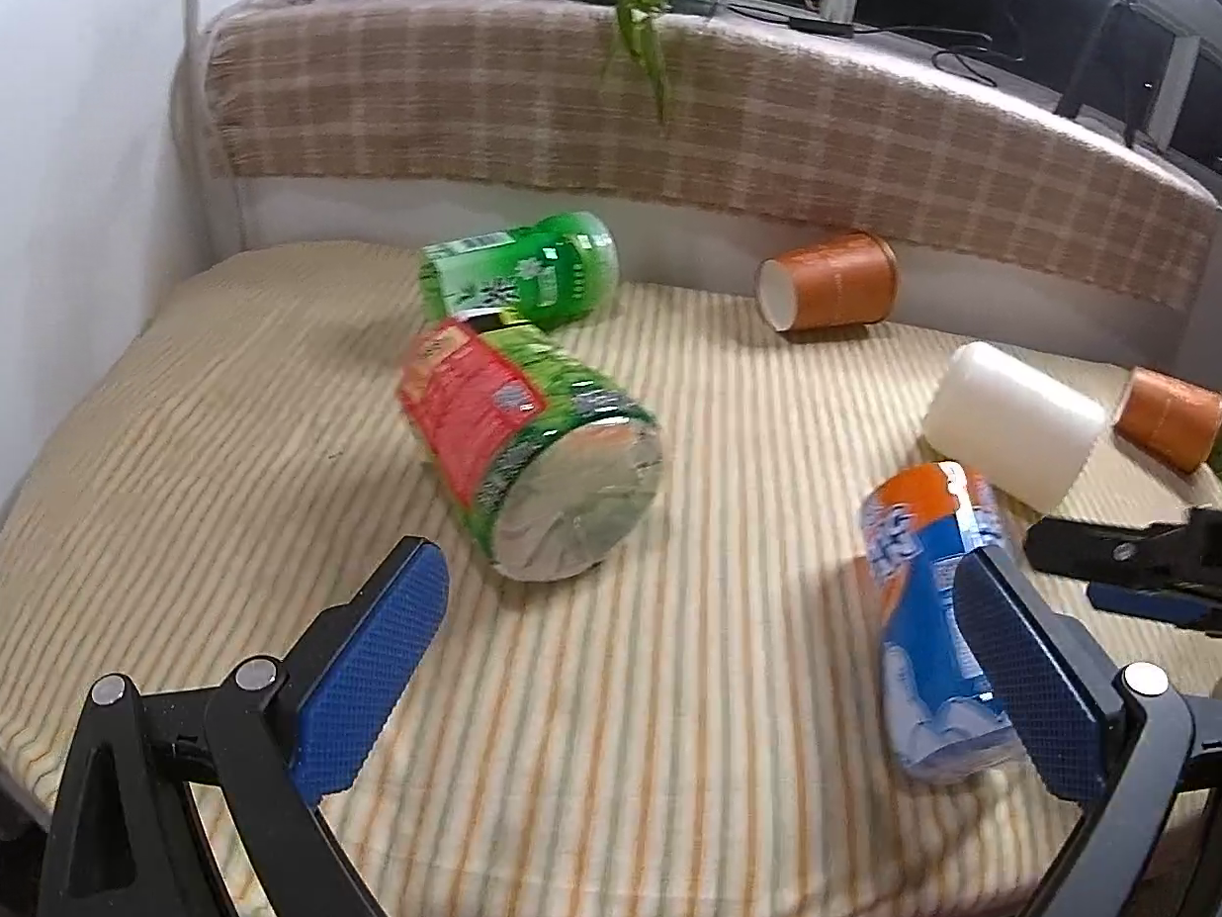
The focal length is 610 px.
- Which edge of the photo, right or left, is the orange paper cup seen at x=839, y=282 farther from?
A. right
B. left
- B
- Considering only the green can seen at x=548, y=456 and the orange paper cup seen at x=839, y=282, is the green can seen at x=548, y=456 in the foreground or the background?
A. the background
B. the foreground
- B
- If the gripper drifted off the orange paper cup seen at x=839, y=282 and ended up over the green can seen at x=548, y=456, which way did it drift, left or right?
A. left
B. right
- A
